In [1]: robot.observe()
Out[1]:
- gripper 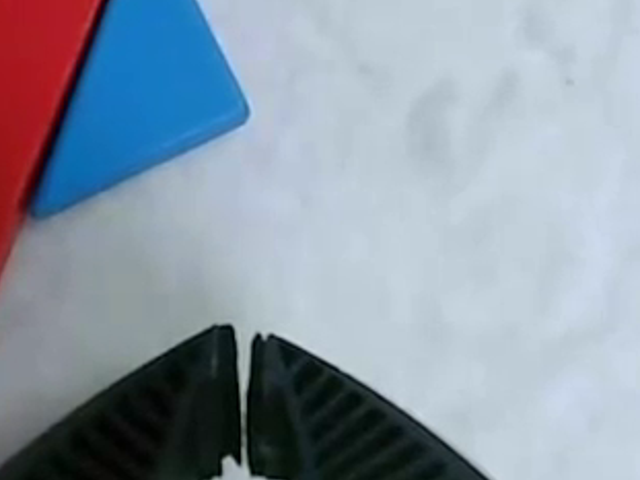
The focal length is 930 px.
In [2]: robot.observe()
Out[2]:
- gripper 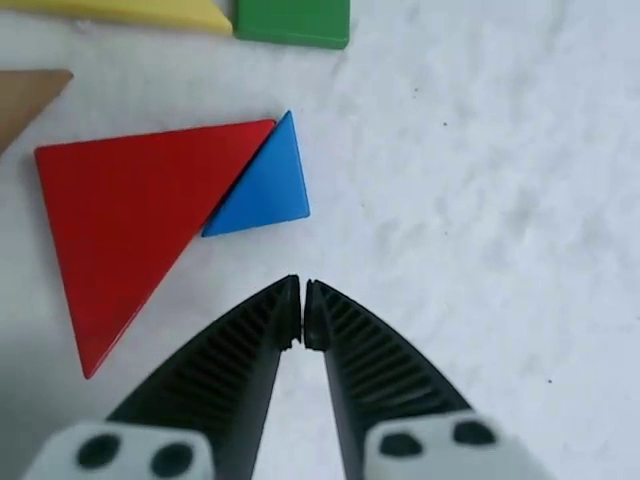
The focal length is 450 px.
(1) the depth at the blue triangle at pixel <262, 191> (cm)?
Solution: 19.4 centimetres
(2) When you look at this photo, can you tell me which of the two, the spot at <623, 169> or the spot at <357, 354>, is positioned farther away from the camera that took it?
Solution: the spot at <623, 169>
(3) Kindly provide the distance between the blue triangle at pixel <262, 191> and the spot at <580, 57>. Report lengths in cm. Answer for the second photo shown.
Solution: 18.7 centimetres
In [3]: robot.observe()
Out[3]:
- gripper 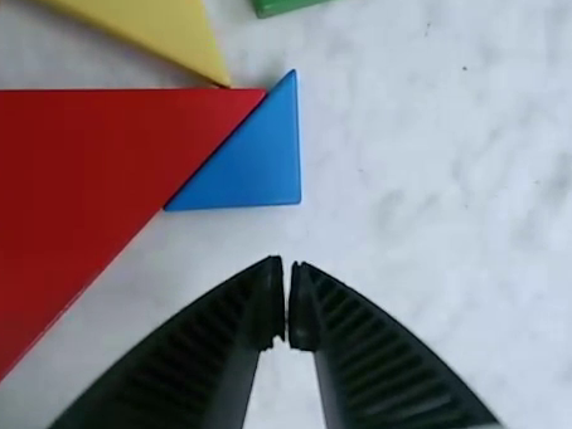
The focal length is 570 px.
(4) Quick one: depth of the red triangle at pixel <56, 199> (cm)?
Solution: 15.8 centimetres
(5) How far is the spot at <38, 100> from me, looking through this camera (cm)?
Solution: 15.6 centimetres
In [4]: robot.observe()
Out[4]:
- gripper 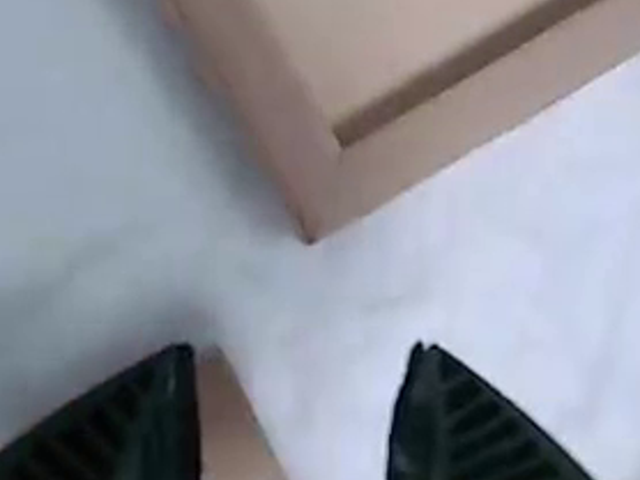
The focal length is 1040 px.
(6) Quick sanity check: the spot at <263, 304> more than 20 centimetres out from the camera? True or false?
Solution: false
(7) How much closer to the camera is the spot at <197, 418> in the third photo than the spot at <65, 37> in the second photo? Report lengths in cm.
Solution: 10.1 centimetres
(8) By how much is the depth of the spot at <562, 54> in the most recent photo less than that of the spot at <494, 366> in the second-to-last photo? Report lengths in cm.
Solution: 5.2 centimetres
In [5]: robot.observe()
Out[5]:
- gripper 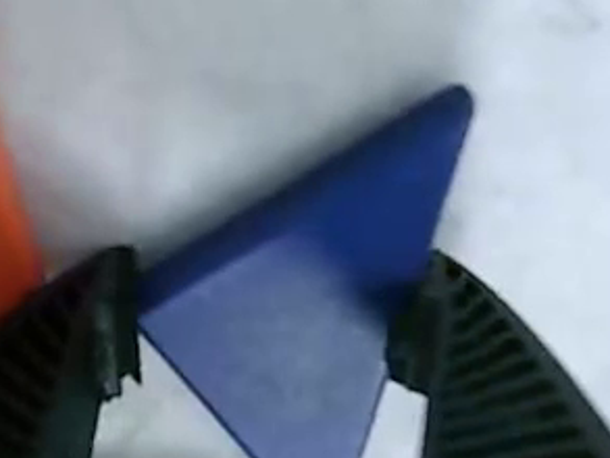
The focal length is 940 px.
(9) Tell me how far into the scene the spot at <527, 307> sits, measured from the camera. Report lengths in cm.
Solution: 12.3 centimetres
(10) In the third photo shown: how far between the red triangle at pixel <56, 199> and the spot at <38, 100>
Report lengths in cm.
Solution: 2.7 centimetres
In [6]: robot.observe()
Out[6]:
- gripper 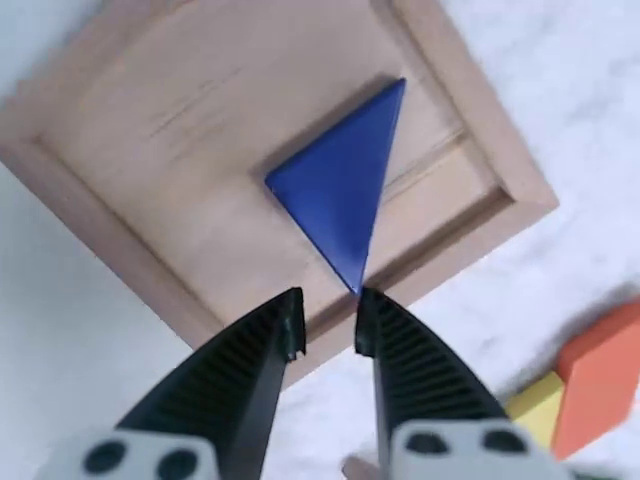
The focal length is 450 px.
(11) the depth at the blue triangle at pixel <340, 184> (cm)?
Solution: 12.8 centimetres
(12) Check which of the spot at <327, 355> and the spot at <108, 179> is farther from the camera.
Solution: the spot at <327, 355>
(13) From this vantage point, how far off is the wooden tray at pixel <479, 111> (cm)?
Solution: 13.0 centimetres
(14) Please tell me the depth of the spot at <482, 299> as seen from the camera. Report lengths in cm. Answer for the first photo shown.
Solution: 19.9 centimetres
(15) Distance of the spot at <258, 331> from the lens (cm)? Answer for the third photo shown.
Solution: 12.1 centimetres
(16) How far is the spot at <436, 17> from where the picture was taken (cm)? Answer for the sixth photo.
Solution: 12.2 centimetres
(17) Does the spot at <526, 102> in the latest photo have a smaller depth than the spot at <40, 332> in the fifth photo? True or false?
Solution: false
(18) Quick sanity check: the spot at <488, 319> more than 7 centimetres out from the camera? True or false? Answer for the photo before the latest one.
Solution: true
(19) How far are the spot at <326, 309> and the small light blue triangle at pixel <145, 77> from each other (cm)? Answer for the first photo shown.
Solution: 6.0 centimetres
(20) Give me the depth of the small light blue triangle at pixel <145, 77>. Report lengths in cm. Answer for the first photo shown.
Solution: 17.9 centimetres
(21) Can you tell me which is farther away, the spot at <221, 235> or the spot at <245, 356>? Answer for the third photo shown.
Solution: the spot at <221, 235>
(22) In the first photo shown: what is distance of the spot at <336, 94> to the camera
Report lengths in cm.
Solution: 19.8 centimetres
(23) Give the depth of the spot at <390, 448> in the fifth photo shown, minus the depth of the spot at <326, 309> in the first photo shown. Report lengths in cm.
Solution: -6.1 centimetres
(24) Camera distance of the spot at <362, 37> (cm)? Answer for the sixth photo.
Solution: 12.3 centimetres
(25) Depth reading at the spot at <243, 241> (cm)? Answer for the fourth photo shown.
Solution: 14.7 centimetres
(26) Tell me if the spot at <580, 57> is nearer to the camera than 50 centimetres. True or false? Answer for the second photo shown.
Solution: true
